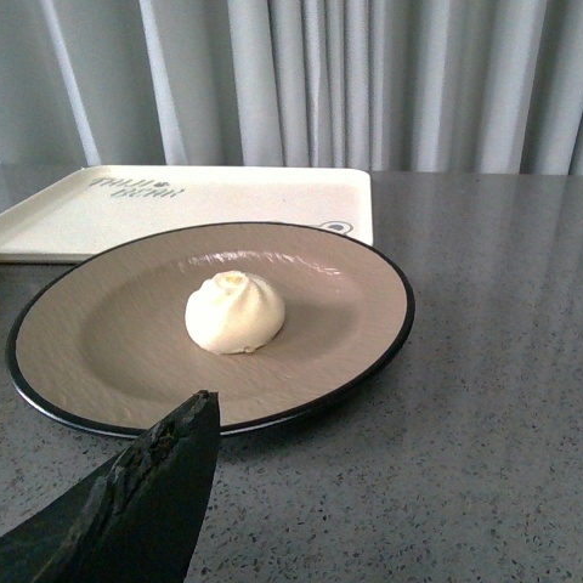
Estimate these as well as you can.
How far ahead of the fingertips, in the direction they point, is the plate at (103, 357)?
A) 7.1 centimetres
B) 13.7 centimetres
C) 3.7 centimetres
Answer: B
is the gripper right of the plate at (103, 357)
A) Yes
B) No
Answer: A
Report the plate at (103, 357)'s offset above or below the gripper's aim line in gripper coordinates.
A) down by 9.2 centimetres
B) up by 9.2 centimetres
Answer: A
